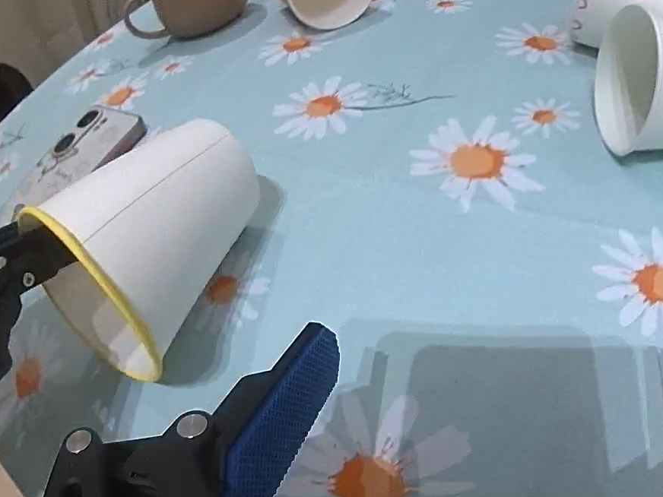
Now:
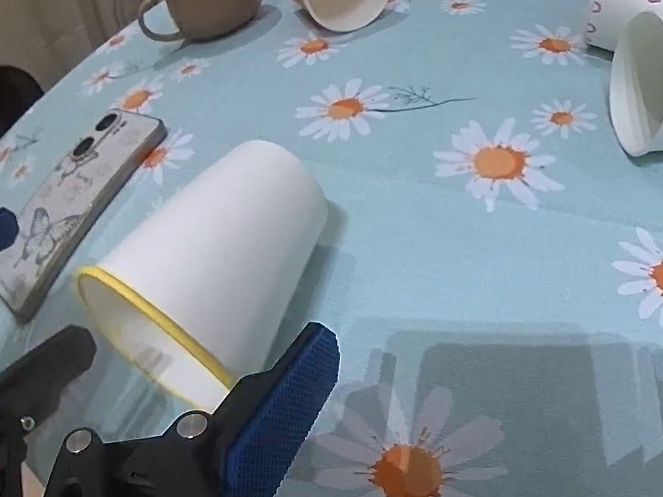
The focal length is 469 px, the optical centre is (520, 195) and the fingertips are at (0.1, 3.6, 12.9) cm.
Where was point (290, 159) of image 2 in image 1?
[234, 145]
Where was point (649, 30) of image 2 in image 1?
[635, 25]
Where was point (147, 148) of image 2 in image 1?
[126, 145]
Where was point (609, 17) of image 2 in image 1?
[595, 13]
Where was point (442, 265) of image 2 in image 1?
[414, 267]
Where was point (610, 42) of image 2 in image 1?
[596, 38]
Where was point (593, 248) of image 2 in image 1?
[572, 251]
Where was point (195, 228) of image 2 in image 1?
[154, 220]
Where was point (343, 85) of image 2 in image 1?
[322, 83]
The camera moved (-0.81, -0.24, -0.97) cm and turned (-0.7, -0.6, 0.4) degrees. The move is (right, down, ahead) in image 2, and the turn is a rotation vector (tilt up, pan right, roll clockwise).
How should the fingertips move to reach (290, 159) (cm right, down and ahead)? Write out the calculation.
In image 1: (234, 145)
Lens distortion: too large to triangulate
Depth by eye ≈ 16.5 cm
Right of the camera ≈ -8.8 cm
Down from the camera ≈ -1.4 cm
From the fingertips = (right, down, depth) - fingertips = (-8.8, -1.4, 16.5) - (0.1, 3.6, 12.9) = (-8.9, -5.0, 3.6) cm
Between the fingers? no
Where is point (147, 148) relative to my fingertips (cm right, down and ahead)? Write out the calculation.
In image 1: (126, 145)
Lens distortion: too large to triangulate
Depth by eye ≈ 22.9 cm
Right of the camera ≈ -23.9 cm
Down from the camera ≈ -3.0 cm
From the fingertips = (right, down, depth) - fingertips = (-23.9, -3.0, 22.9) - (0.1, 3.6, 12.9) = (-24.0, -6.6, 10.0) cm
Between the fingers? no
